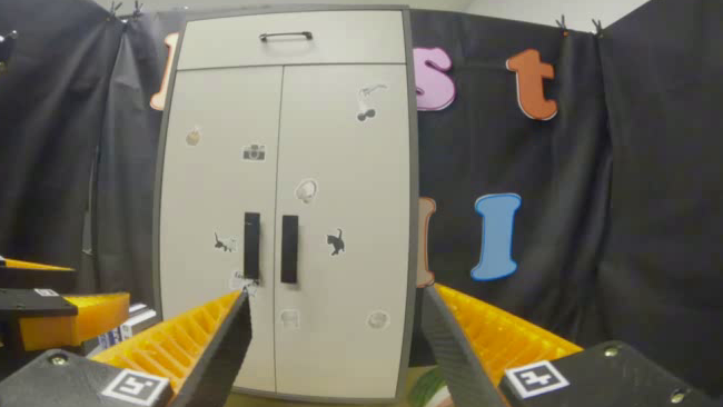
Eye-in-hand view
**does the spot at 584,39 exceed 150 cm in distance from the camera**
No

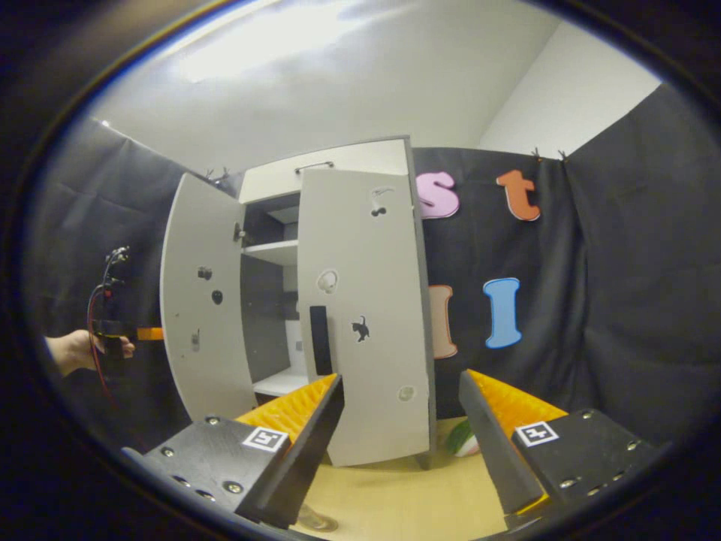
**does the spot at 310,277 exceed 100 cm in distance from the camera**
No

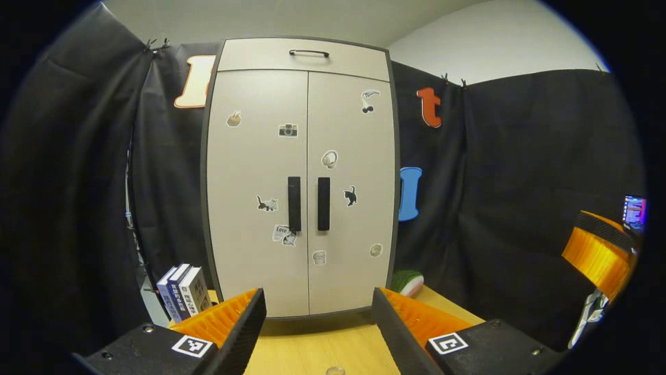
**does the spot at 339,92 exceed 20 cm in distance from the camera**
Yes

